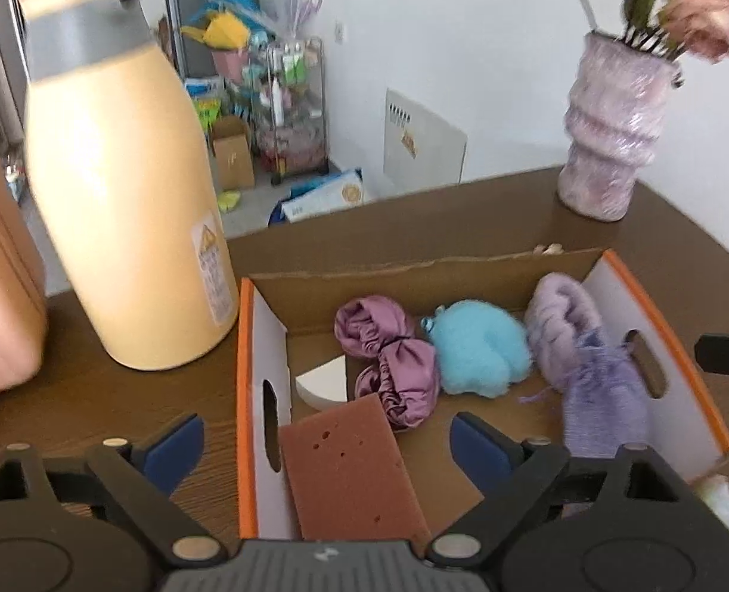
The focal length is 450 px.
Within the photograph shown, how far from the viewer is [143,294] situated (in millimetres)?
301

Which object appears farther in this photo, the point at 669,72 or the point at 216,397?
the point at 669,72

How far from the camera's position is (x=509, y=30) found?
0.849 meters

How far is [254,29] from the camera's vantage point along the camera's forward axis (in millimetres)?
1919

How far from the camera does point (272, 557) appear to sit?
0.181 feet

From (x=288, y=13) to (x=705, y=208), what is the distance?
6.939 ft

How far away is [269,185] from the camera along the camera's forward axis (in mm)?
2021

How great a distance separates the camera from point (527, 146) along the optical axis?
0.941 meters

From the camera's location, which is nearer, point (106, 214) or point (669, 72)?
point (106, 214)

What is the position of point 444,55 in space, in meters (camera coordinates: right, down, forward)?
(0.230, -0.657, 1.079)

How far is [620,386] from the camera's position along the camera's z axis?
278mm

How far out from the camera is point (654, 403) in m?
0.305

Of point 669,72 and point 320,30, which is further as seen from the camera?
point 320,30

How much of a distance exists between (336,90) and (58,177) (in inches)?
67.42

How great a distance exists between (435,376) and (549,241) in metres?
0.281

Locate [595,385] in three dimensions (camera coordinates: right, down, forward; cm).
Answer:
(16.6, 6.2, 28.4)

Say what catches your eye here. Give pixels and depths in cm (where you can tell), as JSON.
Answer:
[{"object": "blue pompom", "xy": [481, 351], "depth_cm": 33.2}, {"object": "tall yellow bottle", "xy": [123, 178], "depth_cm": 24.6}, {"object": "brown sponge", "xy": [350, 476], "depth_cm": 25.2}, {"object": "purple scrunchie", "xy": [385, 357], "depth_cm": 31.4}, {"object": "lilac fuzzy band", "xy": [564, 309]}, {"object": "orange-edged cardboard box", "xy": [695, 387], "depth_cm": 26.9}]

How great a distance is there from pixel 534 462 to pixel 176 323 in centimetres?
30.4
